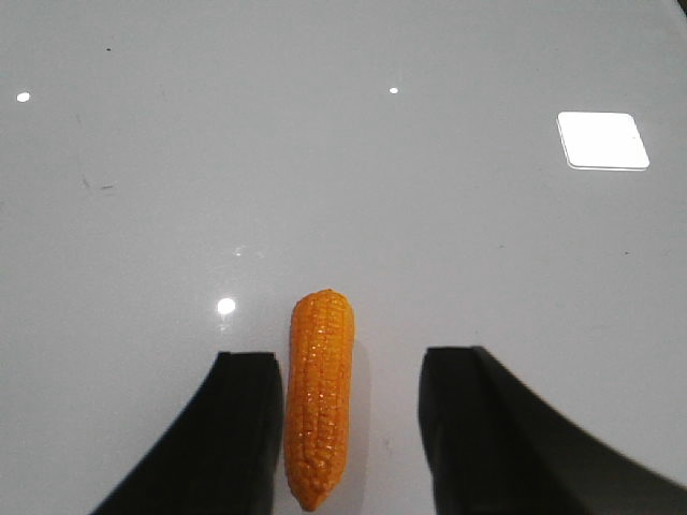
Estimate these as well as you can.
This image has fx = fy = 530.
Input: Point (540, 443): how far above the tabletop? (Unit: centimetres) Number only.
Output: 26.9
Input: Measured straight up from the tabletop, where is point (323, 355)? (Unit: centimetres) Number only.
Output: 4.2
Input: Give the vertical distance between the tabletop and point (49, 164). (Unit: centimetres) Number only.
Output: 0.0
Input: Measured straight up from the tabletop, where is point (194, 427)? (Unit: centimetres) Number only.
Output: 26.3
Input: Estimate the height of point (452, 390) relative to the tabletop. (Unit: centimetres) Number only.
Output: 25.5
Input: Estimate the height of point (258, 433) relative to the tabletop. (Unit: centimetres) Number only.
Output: 26.4
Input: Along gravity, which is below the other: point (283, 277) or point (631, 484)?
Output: point (283, 277)
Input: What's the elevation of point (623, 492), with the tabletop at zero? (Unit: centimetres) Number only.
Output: 27.7
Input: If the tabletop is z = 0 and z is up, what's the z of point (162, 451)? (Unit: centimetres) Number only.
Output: 26.6
